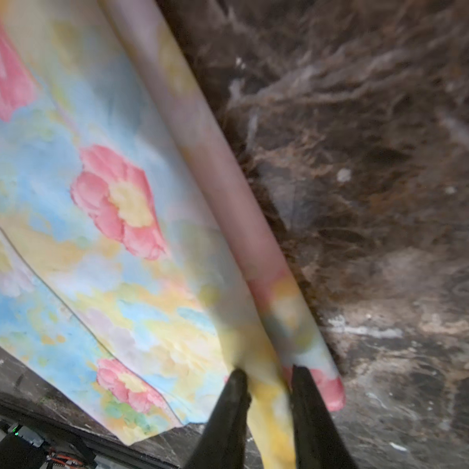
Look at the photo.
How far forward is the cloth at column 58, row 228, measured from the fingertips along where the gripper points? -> About 3.4 cm along the axis.
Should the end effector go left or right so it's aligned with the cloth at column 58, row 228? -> Left.
